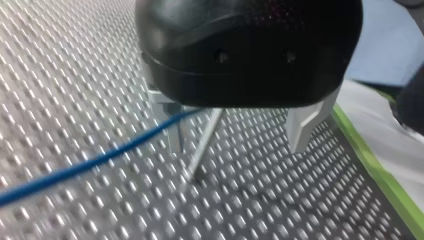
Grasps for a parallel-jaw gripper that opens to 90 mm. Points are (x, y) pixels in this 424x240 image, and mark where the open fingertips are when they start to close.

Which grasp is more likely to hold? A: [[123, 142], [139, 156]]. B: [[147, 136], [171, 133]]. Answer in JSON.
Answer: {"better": "A", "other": "finger_hits_object"}

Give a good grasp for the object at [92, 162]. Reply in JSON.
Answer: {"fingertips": [[113, 142], [138, 162]]}

